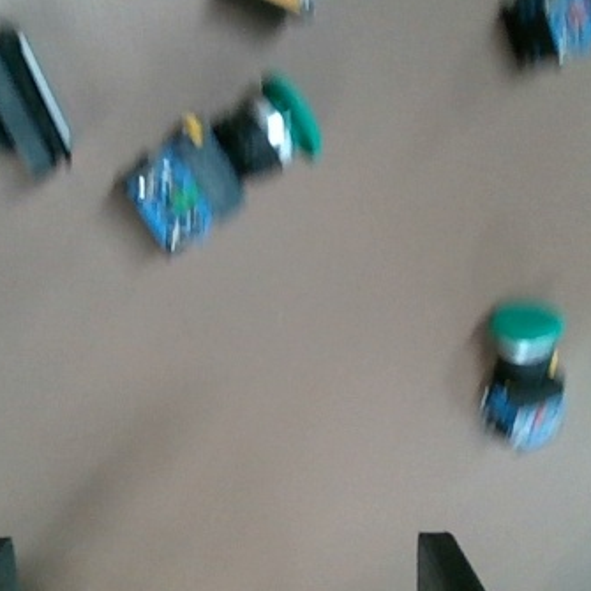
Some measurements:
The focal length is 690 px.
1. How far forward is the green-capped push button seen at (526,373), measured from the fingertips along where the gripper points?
21 centimetres.
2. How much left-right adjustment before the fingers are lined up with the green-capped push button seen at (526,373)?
Right 16 centimetres.
